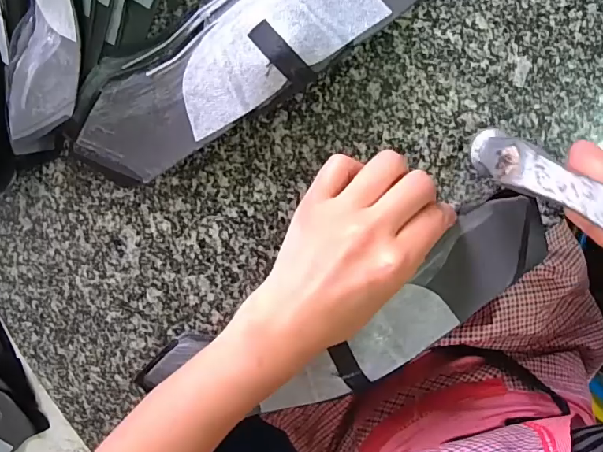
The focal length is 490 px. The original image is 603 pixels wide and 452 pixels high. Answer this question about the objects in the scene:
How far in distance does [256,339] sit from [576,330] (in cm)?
38.0

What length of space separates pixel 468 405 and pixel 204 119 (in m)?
0.35

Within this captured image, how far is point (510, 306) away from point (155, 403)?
0.33 metres

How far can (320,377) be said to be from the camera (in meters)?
0.32

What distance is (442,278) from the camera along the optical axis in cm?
31.8

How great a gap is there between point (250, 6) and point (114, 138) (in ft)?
0.43

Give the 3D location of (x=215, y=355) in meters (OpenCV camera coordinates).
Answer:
(-0.053, 0.079, 0.286)

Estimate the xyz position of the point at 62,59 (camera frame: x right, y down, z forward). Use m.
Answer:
(-0.170, -0.115, 0.297)

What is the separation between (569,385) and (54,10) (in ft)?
1.90

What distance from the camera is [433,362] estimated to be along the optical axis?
0.48 meters

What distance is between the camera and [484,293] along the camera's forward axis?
0.31 meters

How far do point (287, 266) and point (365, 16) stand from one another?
16.4 centimetres

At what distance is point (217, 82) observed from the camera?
292 millimetres

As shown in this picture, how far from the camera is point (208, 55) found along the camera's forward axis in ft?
0.94

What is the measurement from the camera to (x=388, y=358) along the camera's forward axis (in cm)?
31.4

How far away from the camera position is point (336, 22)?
10.90 inches

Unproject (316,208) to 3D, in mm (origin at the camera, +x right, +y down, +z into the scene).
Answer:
(9, -10, 274)

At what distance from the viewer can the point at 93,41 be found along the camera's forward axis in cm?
30.8
